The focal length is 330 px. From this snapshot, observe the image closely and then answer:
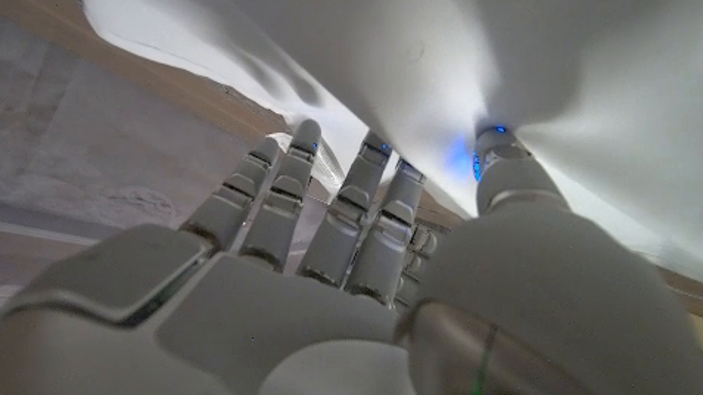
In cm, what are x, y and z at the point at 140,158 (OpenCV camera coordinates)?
(-31.0, -5.3, 46.1)

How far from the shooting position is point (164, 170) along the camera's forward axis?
1.616ft

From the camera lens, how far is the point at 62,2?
0.661ft

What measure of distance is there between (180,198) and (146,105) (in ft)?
0.466

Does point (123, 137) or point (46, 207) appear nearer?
point (46, 207)

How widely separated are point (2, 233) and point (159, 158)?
0.194 m

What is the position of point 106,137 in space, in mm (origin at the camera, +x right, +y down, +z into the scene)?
(-330, -74, 421)

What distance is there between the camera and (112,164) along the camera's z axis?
0.432m

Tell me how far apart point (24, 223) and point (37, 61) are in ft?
0.580

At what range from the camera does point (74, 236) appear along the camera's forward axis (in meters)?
0.409

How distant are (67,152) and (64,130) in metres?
0.025

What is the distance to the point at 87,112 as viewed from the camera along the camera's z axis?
40.0cm

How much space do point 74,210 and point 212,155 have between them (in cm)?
21.2

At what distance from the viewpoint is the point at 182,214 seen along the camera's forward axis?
0.529m

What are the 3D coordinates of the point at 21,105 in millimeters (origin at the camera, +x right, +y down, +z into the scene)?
(-377, -97, 350)

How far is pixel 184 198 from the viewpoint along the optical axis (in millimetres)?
529

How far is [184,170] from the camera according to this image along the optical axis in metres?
0.520

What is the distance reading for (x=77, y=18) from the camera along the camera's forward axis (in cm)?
23.1

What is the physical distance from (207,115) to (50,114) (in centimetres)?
18.2
